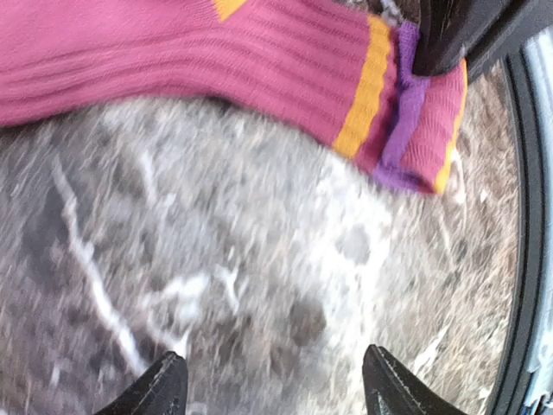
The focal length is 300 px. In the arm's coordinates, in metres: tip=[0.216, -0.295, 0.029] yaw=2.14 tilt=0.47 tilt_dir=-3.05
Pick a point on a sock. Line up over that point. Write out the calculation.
Sock: at (320, 65)
Where the gripper would land: (267, 347)
Error right in the image ~ 0.022 m
Error up in the image ~ 0.108 m
Image right, in the arm's axes = (cos(yaw), sin(yaw)) = (cos(2.14), sin(2.14)) = (-0.539, 0.842)
Image up, in the arm's axes = (-sin(yaw), cos(yaw)) = (-0.842, -0.539)
Move = error right * image right + error up * image up = 0.022 * (-0.539, 0.842) + 0.108 * (-0.842, -0.539) = (-0.103, -0.040) m
Goal = tip + move = (0.216, -0.295) + (-0.103, -0.040) = (0.113, -0.335) m
Distance to move = sqrt((-0.103)**2 + (-0.040)**2) = 0.110 m
Lined up already (within 0.02 m)? 0.110 >= 0.02, so no
